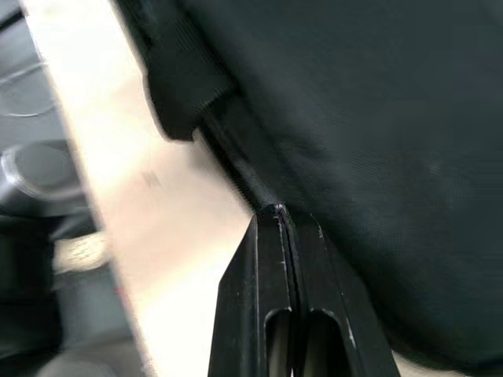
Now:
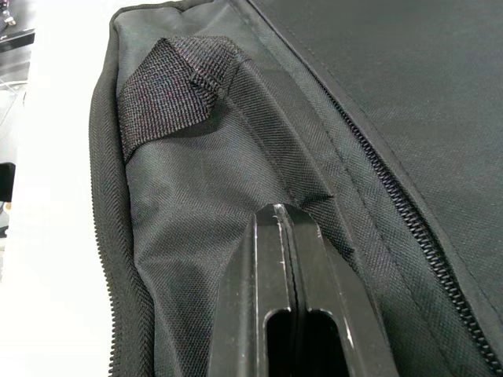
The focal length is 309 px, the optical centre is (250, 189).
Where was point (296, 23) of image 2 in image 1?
out of view
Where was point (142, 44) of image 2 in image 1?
out of view
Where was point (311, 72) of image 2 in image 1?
out of view
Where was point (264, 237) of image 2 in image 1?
on the gripper
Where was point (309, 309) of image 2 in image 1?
on the gripper
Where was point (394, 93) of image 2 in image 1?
out of view
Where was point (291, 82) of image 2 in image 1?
out of view
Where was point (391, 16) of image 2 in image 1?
out of view
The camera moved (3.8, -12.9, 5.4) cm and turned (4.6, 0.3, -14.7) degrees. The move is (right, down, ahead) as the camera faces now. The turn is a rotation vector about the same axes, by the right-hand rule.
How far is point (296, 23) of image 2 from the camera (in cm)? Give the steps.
Match in image 1: out of view, so can't triangulate
Depth by eye ≈ 15.6 cm
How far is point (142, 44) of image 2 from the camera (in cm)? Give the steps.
Match in image 1: out of view, so can't triangulate
Depth by eye ≈ 15.4 cm
